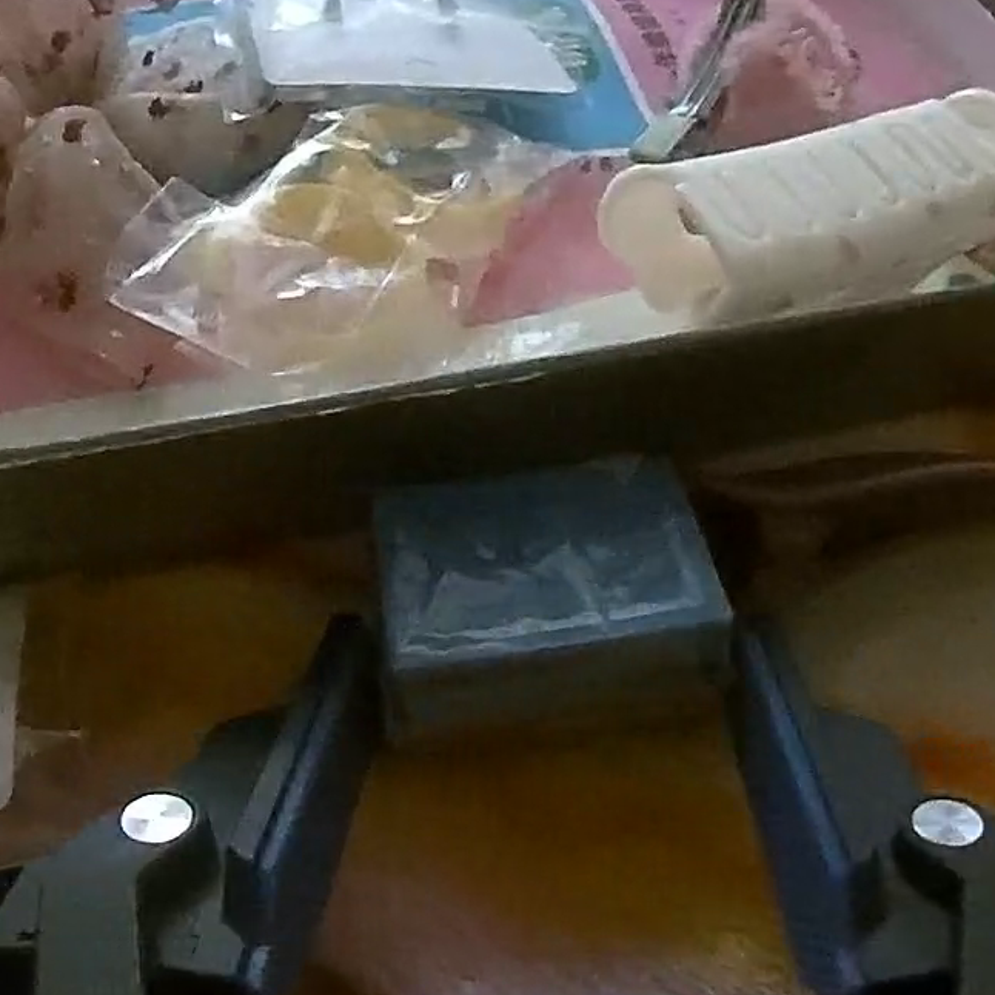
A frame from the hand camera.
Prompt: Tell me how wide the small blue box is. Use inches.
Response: 1.6

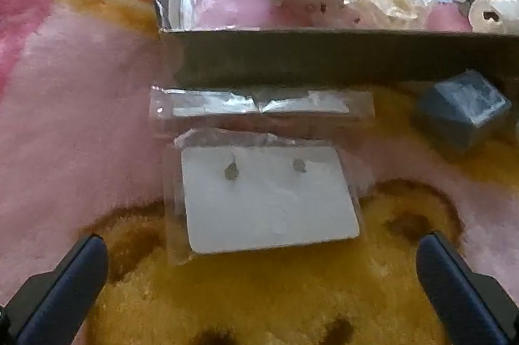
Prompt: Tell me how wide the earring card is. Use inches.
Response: 1.5

